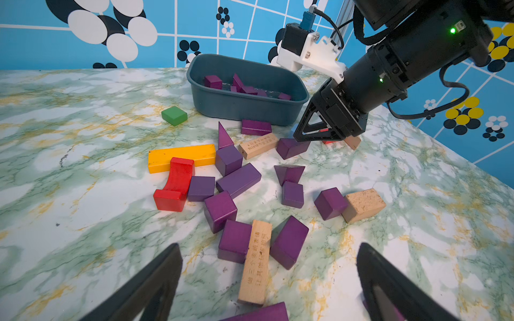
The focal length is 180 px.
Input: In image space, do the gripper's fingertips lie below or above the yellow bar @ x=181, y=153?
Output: below
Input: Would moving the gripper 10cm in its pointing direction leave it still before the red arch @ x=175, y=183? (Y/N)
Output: Y
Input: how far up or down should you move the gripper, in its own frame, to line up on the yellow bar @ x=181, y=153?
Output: 3.6cm down
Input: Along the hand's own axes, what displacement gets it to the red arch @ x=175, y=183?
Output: 11.6cm left, then 5.3cm down, then 12.7cm forward
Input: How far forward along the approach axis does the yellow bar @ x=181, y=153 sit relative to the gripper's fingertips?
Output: 17.3cm
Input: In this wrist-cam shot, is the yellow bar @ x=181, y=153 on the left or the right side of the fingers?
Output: left
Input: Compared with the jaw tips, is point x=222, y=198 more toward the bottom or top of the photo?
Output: top
